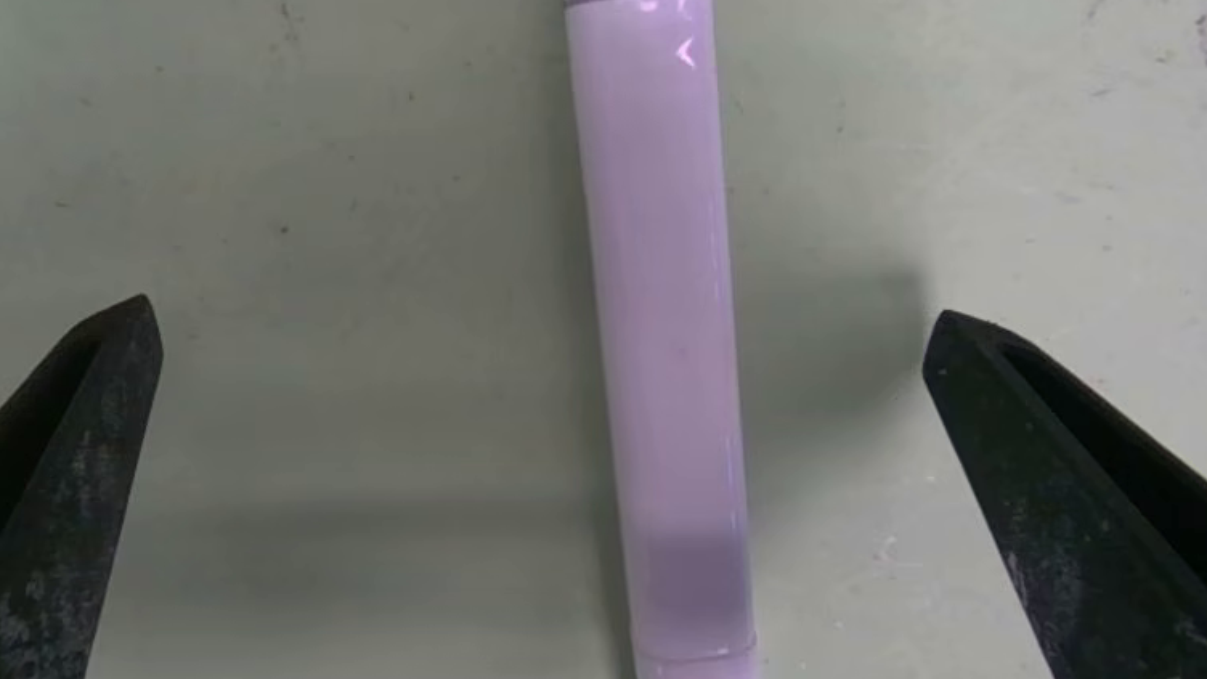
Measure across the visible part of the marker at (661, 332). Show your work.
Physical span ≈ 1.6 cm
Opposite edges: (603, 337), (732, 326)
Apparent span = sqrt((732 - 603)^2 + (337 - 326)^2) = 129 px
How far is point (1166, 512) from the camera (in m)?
0.09
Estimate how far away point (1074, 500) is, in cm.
9.2
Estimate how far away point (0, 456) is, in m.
0.09
